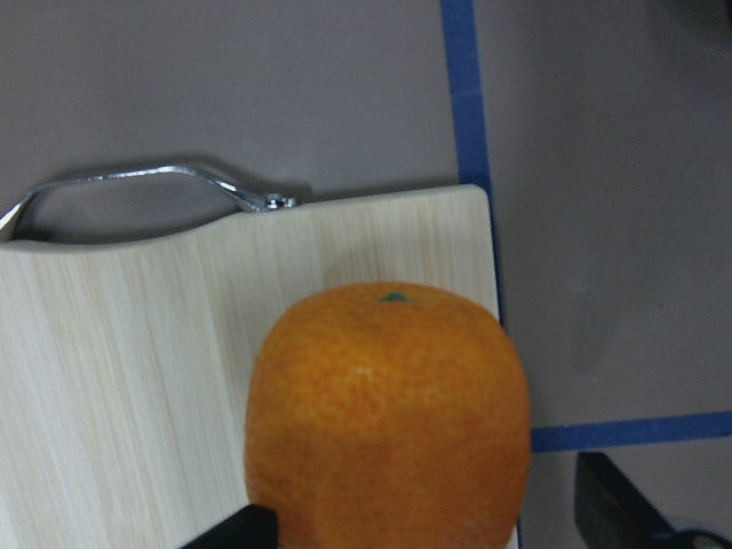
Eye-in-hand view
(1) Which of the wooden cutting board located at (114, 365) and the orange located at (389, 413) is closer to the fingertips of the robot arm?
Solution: the orange
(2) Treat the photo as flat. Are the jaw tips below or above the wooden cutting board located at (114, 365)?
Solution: below
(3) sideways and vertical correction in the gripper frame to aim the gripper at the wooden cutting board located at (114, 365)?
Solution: 10.0 cm left and 2.4 cm up
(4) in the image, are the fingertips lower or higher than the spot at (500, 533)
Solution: higher
